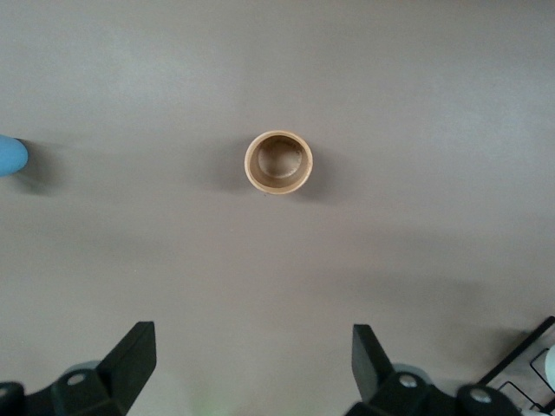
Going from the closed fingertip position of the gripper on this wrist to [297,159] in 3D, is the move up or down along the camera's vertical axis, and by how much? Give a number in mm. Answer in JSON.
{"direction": "up", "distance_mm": 138}

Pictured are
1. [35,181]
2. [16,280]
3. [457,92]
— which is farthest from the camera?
[16,280]

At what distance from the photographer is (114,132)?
534 mm

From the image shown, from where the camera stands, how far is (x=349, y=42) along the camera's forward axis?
49.6 cm

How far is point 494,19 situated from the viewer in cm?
48.4

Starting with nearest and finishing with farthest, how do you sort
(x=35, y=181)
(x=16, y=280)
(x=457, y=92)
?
1. (x=457, y=92)
2. (x=35, y=181)
3. (x=16, y=280)

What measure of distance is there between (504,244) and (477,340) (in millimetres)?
180

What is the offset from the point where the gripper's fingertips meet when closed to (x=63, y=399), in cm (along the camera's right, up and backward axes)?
(-5.2, 0.4, 6.7)

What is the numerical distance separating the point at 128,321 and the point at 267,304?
0.255m

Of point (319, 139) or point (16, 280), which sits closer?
point (319, 139)

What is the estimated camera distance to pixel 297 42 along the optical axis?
0.498m

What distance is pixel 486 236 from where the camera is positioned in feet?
1.812

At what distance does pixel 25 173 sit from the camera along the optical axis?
553 mm

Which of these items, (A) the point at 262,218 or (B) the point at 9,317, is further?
(B) the point at 9,317

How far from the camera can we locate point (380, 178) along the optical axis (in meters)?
0.538

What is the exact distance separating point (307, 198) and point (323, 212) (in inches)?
1.45

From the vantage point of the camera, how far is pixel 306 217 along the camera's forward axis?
555 mm

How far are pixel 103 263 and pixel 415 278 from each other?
54.1 cm

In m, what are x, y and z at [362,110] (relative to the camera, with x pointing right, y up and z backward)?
(0.127, 0.153, -0.516)

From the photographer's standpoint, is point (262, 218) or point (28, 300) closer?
point (262, 218)

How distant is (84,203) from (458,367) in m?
0.720

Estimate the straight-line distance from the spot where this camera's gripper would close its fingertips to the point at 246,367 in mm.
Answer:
514

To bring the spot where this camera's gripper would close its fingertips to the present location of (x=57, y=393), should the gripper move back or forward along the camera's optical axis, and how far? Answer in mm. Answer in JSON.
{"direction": "back", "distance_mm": 64}

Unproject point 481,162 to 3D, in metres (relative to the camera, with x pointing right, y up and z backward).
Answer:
(0.320, 0.074, -0.528)

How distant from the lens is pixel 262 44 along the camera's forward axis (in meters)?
0.500

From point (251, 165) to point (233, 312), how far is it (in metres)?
0.289

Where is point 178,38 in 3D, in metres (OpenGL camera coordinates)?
(-0.153, 0.258, -0.502)
